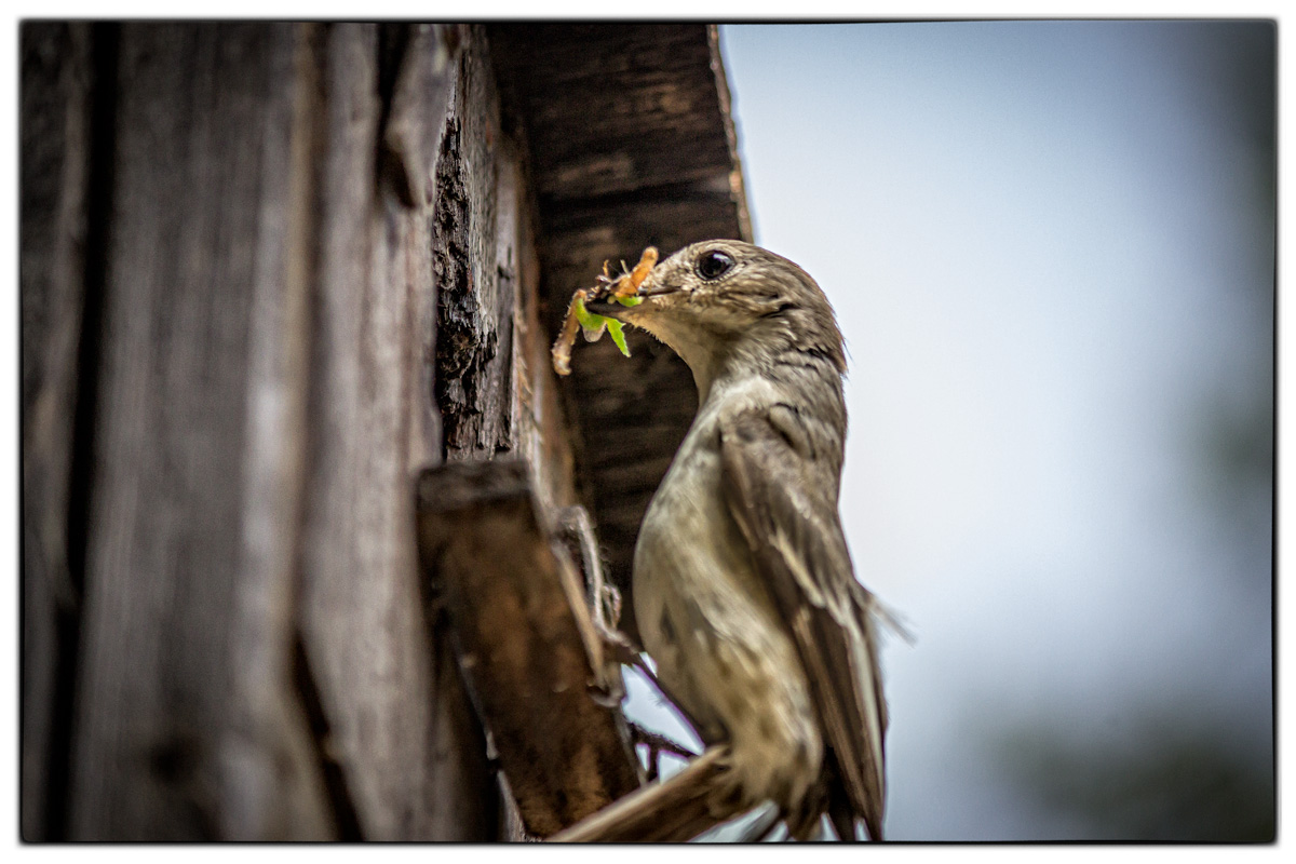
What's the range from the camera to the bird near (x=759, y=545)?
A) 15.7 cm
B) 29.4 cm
B
